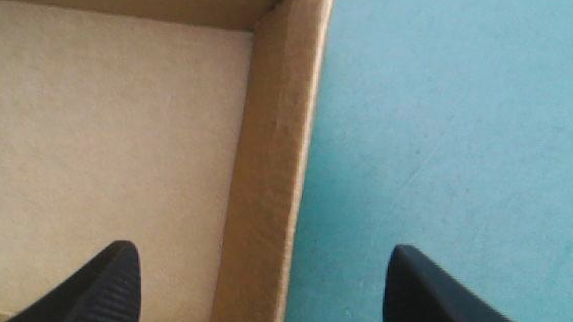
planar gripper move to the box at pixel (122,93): 0.074 meters left, then 0.003 meters up
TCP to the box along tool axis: 0.162 meters
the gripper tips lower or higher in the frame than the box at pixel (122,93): lower
